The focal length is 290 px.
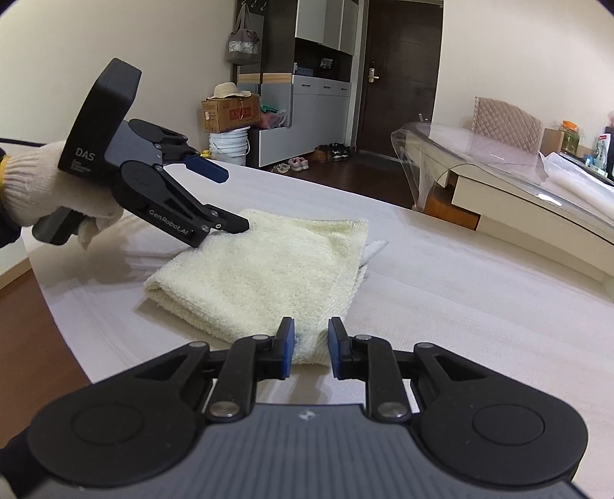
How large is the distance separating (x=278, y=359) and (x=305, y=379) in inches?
2.91

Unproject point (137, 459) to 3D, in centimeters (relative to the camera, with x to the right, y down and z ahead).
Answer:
(-3.2, 3.8, 3.7)

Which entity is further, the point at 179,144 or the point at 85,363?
the point at 179,144

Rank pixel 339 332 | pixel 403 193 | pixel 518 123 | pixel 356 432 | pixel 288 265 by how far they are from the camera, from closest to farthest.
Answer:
pixel 356 432
pixel 339 332
pixel 288 265
pixel 518 123
pixel 403 193

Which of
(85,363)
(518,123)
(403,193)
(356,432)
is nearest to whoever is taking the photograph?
(356,432)

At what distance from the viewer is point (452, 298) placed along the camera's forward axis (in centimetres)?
22.6

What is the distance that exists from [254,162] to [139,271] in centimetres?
217.5

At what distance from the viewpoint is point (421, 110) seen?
2733mm

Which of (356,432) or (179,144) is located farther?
(179,144)

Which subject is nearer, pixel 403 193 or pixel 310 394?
pixel 310 394

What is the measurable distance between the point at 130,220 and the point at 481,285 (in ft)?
1.330

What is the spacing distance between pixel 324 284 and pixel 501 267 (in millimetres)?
224

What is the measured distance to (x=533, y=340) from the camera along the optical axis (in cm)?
18.1

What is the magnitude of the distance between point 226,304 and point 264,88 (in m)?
2.621

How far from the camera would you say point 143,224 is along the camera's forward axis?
0.298 m

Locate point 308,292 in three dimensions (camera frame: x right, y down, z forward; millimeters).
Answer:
(0, 20, 183)

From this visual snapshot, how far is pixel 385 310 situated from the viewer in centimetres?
21.1

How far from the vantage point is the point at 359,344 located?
3.97 inches

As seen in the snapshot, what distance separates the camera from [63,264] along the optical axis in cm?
22.0

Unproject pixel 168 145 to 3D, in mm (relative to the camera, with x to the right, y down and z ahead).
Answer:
(-143, -117, 249)

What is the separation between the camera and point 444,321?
202 millimetres

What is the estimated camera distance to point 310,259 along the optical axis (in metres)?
0.222

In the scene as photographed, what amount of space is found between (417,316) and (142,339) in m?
0.202
